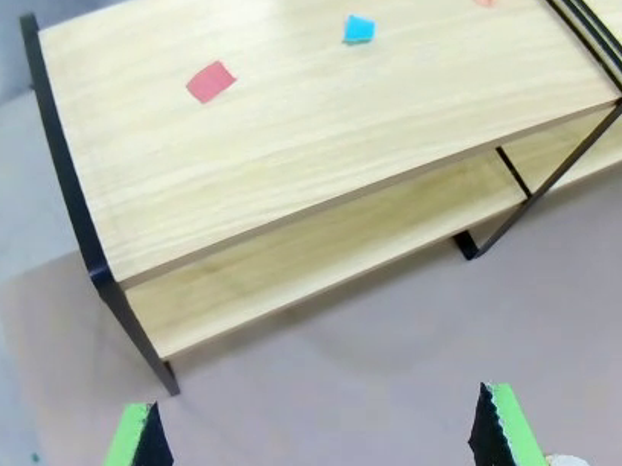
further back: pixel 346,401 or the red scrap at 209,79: pixel 346,401
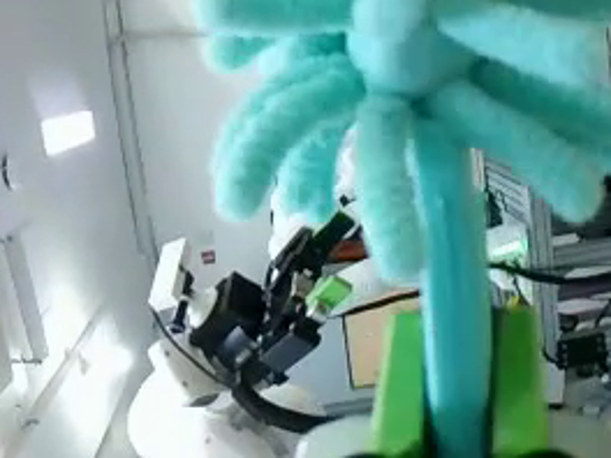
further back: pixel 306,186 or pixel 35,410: pixel 35,410
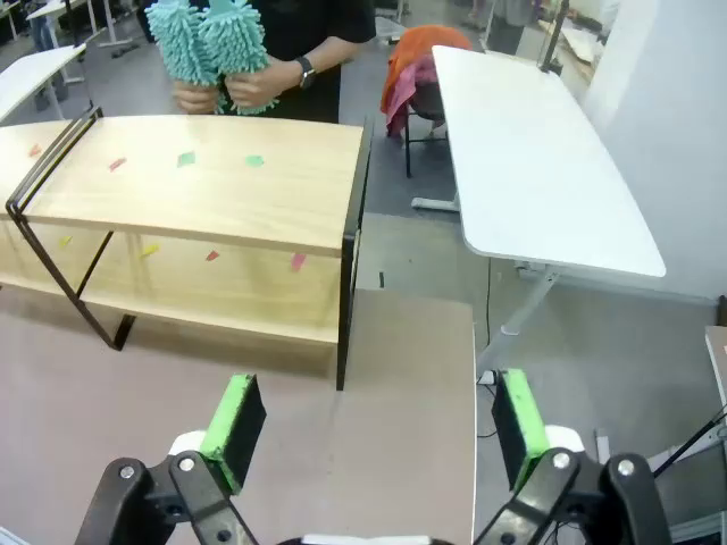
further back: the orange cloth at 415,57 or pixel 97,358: the orange cloth at 415,57
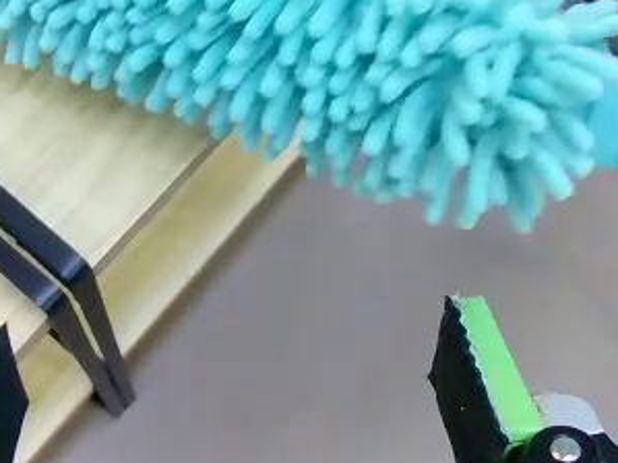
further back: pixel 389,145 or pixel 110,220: pixel 110,220
